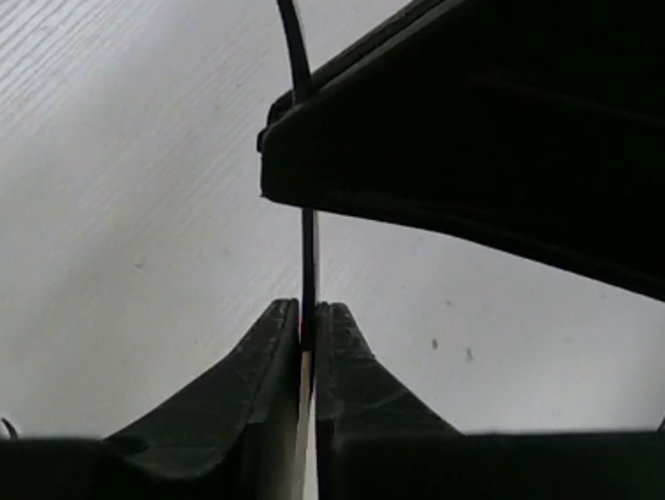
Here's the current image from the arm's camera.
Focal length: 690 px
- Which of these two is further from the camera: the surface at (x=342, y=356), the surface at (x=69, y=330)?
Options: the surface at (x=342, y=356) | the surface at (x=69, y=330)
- the surface at (x=69, y=330)
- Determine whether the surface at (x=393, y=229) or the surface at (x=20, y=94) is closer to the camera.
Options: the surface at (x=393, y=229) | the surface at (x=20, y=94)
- the surface at (x=20, y=94)
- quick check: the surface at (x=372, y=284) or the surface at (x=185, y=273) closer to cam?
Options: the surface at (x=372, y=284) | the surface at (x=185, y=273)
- the surface at (x=185, y=273)
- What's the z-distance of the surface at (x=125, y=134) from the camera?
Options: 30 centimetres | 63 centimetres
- 30 centimetres
